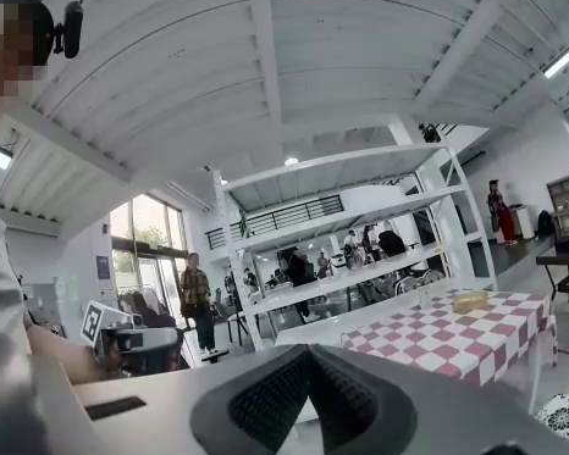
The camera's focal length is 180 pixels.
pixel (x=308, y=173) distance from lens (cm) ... 145
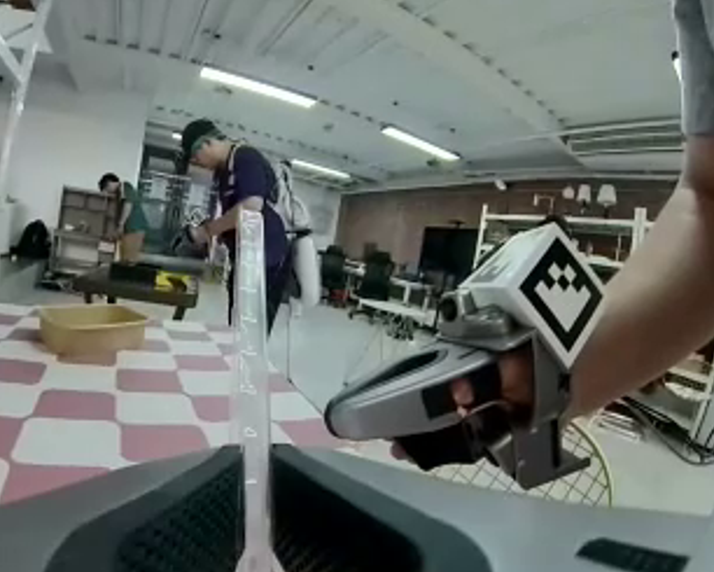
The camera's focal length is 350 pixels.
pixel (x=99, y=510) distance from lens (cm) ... 5
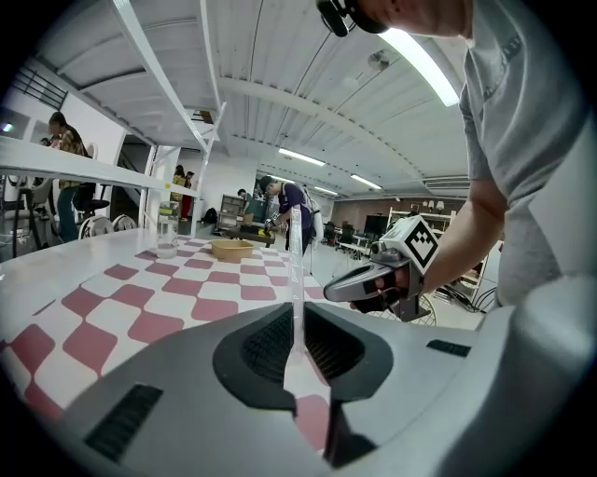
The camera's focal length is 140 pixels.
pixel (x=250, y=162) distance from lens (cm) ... 440
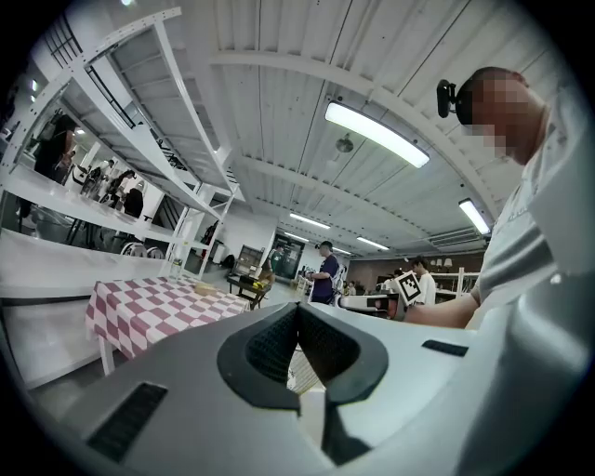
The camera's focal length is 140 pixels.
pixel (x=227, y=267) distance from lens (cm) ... 487
